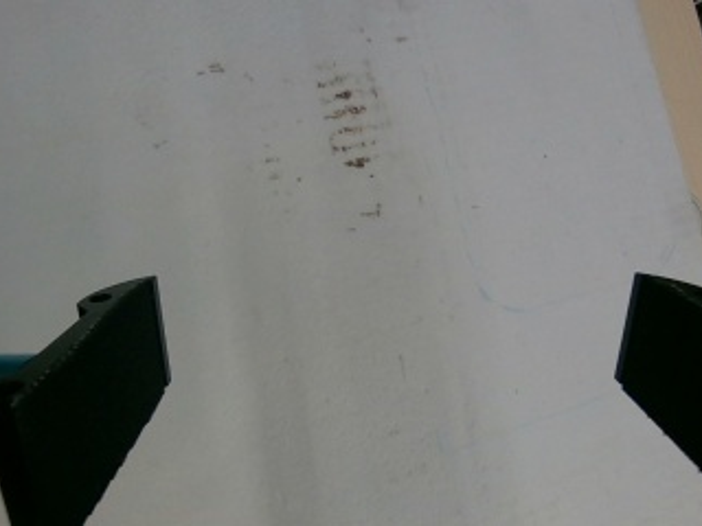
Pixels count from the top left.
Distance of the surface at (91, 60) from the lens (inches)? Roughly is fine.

11 inches

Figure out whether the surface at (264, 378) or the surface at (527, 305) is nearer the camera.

the surface at (264, 378)

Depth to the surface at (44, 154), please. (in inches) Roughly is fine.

10 inches

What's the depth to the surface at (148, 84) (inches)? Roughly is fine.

11 inches

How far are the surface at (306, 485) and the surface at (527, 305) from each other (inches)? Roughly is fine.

7 inches

